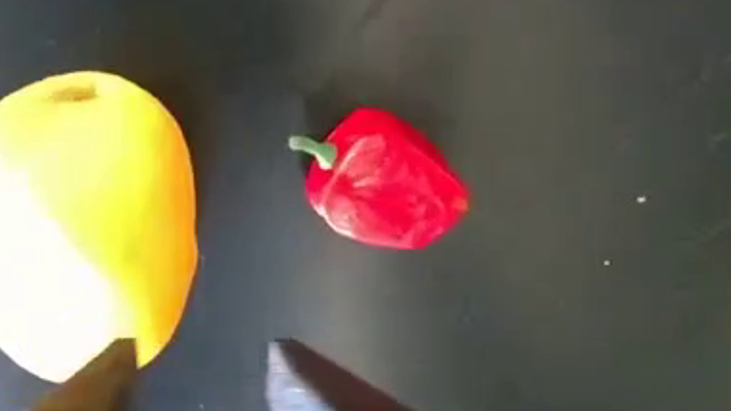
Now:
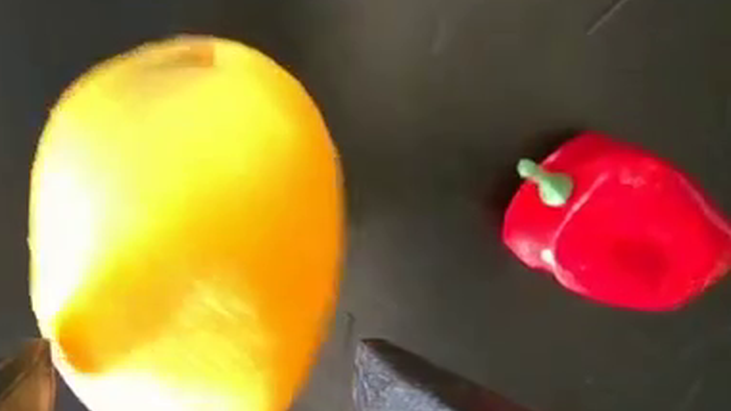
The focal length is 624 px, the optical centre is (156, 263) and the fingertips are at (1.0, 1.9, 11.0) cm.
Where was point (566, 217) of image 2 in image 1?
[333, 179]
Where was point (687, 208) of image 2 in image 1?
[420, 169]
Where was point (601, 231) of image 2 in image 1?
[358, 188]
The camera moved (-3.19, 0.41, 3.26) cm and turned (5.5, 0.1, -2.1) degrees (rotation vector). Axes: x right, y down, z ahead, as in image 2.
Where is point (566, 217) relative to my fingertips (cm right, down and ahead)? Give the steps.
Same point in image 1: (333, 179)
Lens distortion: small
With the camera's turn undone = (333, 179) rotated by (-5.5, -0.1, 2.1) degrees = (332, 246)
Disparity in x = 332 − 566 = -234 px
Pixels from centre = 332 − 156 = 176 px
Depth = (focal length × move right − pixels from centre × move ahead) / disparity = (624 × (-3.19) − 176 × 3.26) / (-234) = (-1990.56 − 573.76) / (-234) = -2564.32 / (-234) = 11.0 cm
Right of the camera = (x − centre x) × depth / focal length = (566 − 156) × 11.0 / 624 = 7.2 cm
Down from the camera = (y − centre y) × depth / focal length = (217 − 263) × 11.0 / 624 = -0.8 cm
Offset = (right, down, depth) − fingertips = (7.2, -0.8, 11.0) − (1.0, 1.9, 11.0) = (6.2, -2.7, 0.0) cm
Between the fingers? no
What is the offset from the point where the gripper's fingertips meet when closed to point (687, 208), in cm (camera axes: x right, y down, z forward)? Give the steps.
Same point in image 1: (420, 169)
Lens distortion: small
With the camera's turn undone = (420, 169) rotated by (-5.5, -0.1, 2.1) degrees = (418, 239)
Disparity in x = 418 − 687 = -269 px
Pixels from centre = 418 − 156 = 262 px
Depth = (focal length × move right − pixels from centre × move ahead) / disparity = (624 × (-3.19) − 262 × 3.26) / (-269) = (-1990.56 − 854.12) / (-269) = -2844.68 / (-269) = 10.6 cm
Right of the camera ≈ 9.2 cm
Down from the camera ≈ -0.9 cm
Offset = (right, down, depth) − fingertips = (9.2, -0.9, 10.6) − (1.0, 1.9, 11.0) = (8.2, -2.8, -0.4) cm
Between the fingers? no
